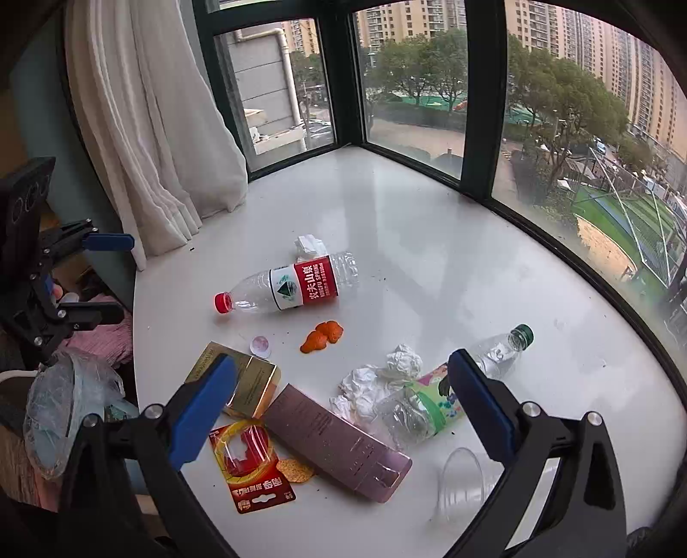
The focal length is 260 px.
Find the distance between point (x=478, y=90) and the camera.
353 millimeters
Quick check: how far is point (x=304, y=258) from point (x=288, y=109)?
547 millimeters
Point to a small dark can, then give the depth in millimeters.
not found
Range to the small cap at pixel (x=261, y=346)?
345 millimeters
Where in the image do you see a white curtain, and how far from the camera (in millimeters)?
(x=150, y=129), 381 millimeters
